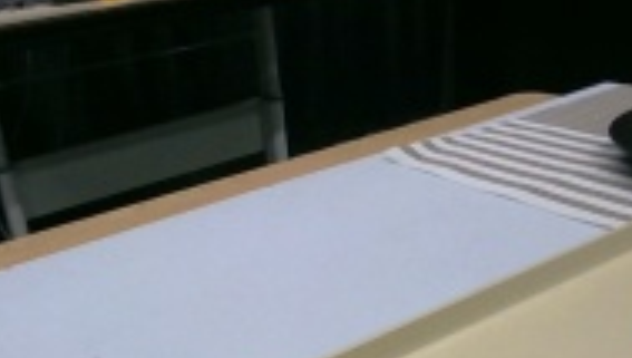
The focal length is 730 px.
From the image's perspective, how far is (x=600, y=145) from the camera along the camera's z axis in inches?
23.12

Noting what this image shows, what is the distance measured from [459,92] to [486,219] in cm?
108.1

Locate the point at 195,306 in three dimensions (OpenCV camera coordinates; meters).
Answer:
(-0.066, 0.070, 0.391)

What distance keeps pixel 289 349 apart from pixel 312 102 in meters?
1.951

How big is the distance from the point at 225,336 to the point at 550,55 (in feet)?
3.302

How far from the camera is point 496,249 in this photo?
0.428 metres

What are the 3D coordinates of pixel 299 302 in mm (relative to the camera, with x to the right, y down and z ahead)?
(-9, 66, 385)

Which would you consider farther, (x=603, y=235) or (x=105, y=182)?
(x=105, y=182)

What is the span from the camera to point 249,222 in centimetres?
50.1

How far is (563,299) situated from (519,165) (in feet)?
0.696

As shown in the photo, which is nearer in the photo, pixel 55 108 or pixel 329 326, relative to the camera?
pixel 329 326

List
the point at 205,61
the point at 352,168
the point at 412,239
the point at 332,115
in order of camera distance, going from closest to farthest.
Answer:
the point at 412,239
the point at 352,168
the point at 205,61
the point at 332,115

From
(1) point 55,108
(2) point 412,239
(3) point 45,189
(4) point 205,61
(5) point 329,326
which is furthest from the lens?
(4) point 205,61

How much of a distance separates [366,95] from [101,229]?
6.054 feet

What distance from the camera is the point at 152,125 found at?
81.62 inches

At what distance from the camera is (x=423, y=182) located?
54.1 cm

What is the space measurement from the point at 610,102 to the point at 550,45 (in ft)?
1.825

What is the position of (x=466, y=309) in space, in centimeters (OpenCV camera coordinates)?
(7.0, 6.2, 34.3)

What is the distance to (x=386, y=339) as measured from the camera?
12.56 inches

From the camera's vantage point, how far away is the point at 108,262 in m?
0.455

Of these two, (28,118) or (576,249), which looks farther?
(28,118)

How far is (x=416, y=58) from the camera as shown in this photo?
93.89 inches

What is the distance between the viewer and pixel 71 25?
1175mm
